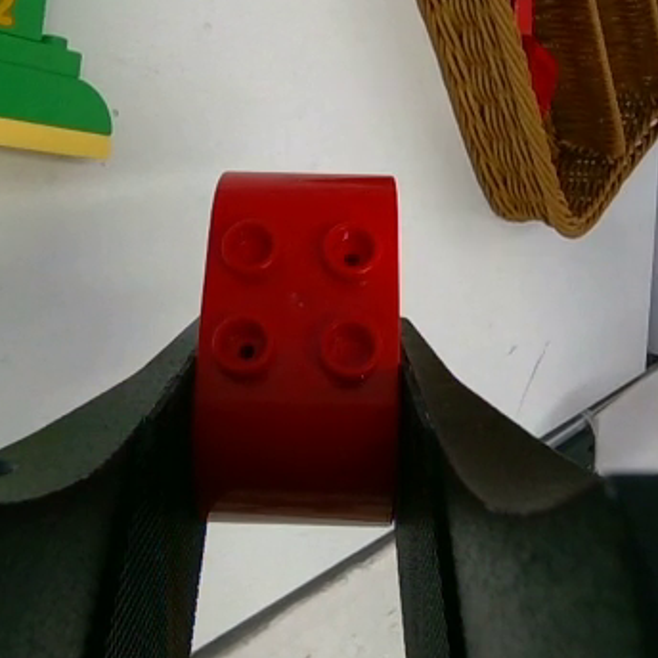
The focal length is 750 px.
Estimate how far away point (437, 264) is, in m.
0.50
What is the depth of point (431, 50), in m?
0.47
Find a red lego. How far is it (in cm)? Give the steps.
Position in the image: (295, 404)
Edges: (291, 517), (306, 177)
Apparent size = √((306 − 291)² + (517 − 177)²) = 340 px
Real size ≈ 5.5 cm
Depth = focal length × real size / apparent size = 750 × 5.5 / 340 = 12.1 cm
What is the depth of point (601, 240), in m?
0.67
